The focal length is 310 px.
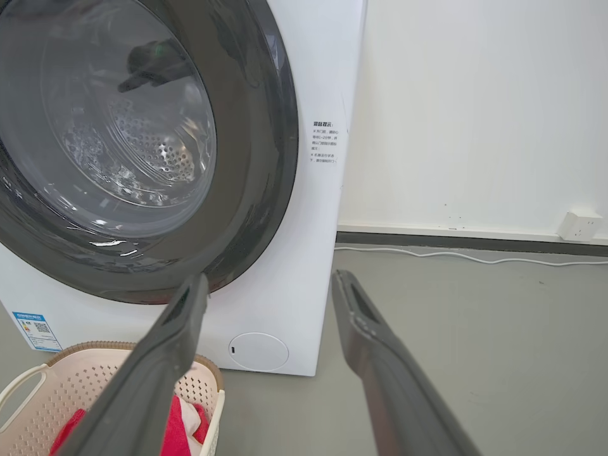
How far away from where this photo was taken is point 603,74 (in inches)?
29.97

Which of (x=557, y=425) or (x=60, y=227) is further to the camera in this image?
(x=557, y=425)

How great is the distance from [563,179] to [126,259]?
3.559 ft

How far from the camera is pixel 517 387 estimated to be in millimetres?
606

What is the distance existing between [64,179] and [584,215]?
1255mm

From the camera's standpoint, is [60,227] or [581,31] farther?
[581,31]

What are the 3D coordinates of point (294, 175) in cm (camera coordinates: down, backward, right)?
(-5.7, -33.6, -1.1)

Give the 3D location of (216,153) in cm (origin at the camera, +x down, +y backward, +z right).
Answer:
(-8.2, -33.4, -9.6)

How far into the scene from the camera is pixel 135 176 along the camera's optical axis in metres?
0.404

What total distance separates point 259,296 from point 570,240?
983 millimetres

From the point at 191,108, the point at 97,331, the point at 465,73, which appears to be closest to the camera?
the point at 191,108

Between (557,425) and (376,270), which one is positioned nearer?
(557,425)

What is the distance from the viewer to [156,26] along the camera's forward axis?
0.310m

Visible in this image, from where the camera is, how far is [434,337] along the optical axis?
0.697m

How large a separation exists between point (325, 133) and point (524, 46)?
665 mm

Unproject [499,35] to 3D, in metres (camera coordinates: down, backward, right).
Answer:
(-0.424, -0.719, 0.428)

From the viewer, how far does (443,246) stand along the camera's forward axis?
1004 mm

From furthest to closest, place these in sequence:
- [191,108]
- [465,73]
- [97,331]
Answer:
1. [465,73]
2. [97,331]
3. [191,108]

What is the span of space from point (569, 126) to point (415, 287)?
0.554 m

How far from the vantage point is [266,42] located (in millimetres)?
267

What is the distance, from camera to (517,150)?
2.848 feet

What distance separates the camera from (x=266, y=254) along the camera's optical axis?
43.9cm

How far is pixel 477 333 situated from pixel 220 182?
653 millimetres
